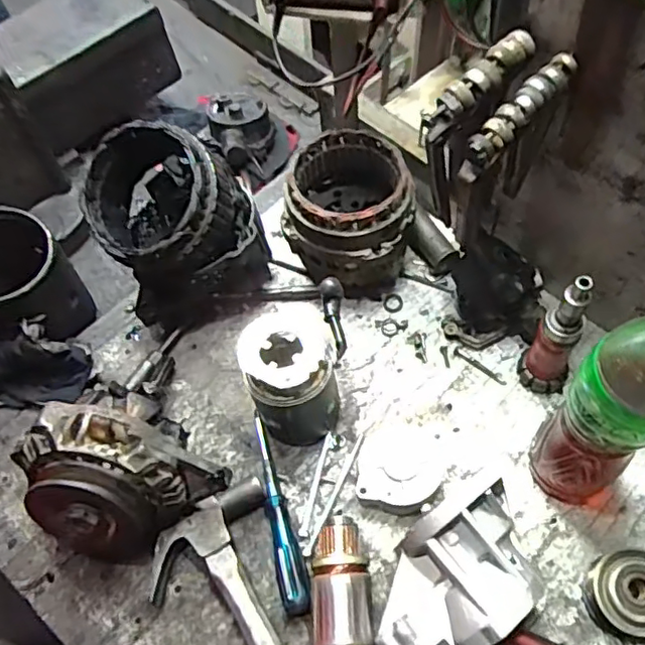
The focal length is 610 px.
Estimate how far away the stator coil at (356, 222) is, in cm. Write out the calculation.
Edges: (348, 128), (348, 298)
Real size parallel to the image plane ≈ 17.9 cm
Size in the image = 298 - 128 = 170 px
Distance from the camera = focal length · real size / size in the image = 610 · 17.9 / 170 = 64.2 cm
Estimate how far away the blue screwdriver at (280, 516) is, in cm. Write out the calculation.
Edges: (257, 415), (291, 618)
Real size parallel to the image plane ≈ 19.1 cm
Size in the image = √((291 - 257)² + (618 - 415)²) = 206 px
Distance from the camera = focal length · real size / size in the image = 610 · 19.1 / 206 = 56.6 cm
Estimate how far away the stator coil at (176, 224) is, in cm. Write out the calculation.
Edges: (112, 130), (204, 315)
Real size parallel to the image plane ≈ 20.6 cm
Size in the image = √((204 - 112)² + (315 - 130)²) = 207 px
Distance from the camera = focal length · real size / size in the image = 610 · 20.6 / 207 = 60.7 cm
